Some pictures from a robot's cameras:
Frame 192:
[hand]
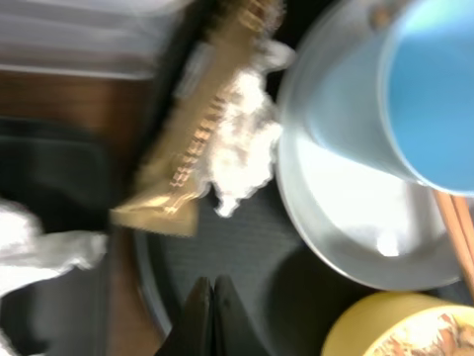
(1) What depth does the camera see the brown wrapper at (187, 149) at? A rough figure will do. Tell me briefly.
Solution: About 16 cm.
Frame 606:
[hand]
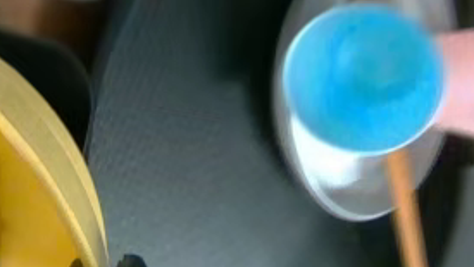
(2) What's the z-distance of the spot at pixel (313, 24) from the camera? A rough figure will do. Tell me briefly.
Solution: 30 cm, roughly.
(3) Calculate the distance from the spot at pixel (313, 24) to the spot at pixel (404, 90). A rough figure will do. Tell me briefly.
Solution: Estimated: 5 cm.
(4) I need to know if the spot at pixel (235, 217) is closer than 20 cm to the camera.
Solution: no
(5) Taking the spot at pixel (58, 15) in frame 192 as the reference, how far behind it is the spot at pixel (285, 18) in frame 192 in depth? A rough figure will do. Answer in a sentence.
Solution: I'd say 3 cm.
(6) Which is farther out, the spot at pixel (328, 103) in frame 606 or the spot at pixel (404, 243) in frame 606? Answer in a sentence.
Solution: My answer is the spot at pixel (404, 243) in frame 606.
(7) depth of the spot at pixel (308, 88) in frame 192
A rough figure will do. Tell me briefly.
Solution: Depth: 19 cm.
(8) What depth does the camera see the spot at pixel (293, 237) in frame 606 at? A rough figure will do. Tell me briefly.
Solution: Looks like 38 cm.
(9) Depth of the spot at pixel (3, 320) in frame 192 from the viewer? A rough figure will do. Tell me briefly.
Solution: Close to 18 cm.
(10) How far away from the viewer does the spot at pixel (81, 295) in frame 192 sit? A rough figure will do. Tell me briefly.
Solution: Somewhere near 18 cm.
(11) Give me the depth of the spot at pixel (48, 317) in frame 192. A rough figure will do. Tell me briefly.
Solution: 18 cm.
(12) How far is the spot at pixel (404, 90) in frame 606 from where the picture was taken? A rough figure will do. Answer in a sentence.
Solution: The camera is 29 cm from the spot at pixel (404, 90) in frame 606.
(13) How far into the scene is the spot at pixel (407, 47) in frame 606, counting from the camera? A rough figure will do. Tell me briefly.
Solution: Roughly 29 cm.
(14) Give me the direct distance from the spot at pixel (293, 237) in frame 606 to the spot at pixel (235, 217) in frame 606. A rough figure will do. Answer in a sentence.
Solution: That's roughly 6 cm.
